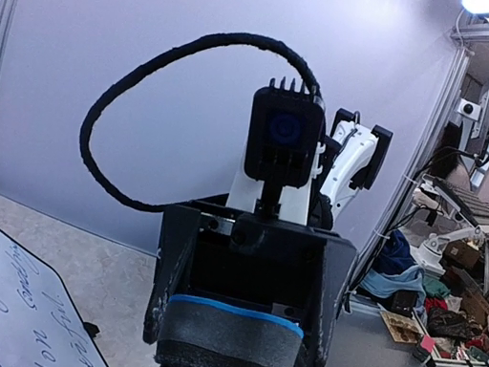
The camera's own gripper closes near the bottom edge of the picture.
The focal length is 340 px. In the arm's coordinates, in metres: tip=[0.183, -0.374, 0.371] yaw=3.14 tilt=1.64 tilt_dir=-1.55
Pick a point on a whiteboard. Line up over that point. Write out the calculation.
Whiteboard: pixel (11, 359)
Where the gripper would land: below the picture
Gap right in the picture ≈ -0.136 m
Gap up in the picture ≈ 0.096 m
Picture right, in the arm's axes = (cos(yaw), sin(yaw)) = (cos(3.14), sin(3.14)) = (-1.000, 0.002)
Picture up, in the arm's axes = (-sin(yaw), cos(yaw)) = (-0.002, -1.000)
Move = gap right · picture right + gap up · picture up = -0.136 · (-1.000, 0.002) + 0.096 · (-0.002, -1.000) = (0.136, -0.096) m
Target = tip + move = (0.183, -0.374) + (0.136, -0.096) = (0.319, -0.470) m
Length of the move = √(0.136² + (-0.096)²) = 0.166 m
Lined up already (within 0.02 m)? 0.166 ≥ 0.02, so no
